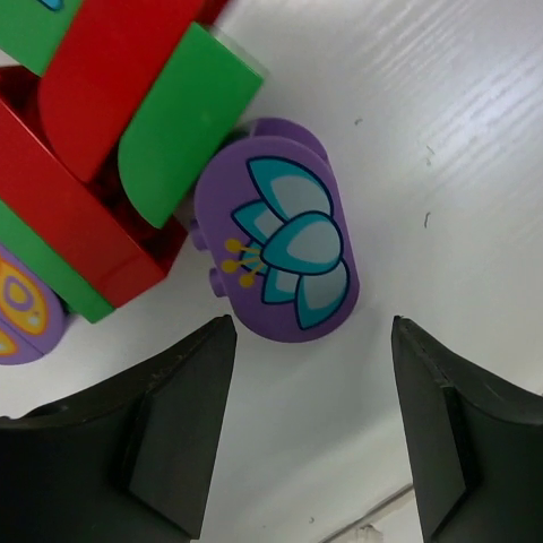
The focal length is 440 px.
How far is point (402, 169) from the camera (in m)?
0.15
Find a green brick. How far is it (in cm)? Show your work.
Position in the image: (186, 119)
Endpoints: (129, 197), (230, 49)
Span in the image = √((230 - 129)² + (197 - 49)²) = 179 px
Physical span ≈ 4.4 cm
Distance from the camera = focal length × physical span / span in the image = 440 × 4.4 / 179 = 10.8 cm
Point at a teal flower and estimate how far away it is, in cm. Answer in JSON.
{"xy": [289, 243], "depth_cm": 12.2}
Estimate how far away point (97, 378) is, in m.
0.17
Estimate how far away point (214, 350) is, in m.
0.12
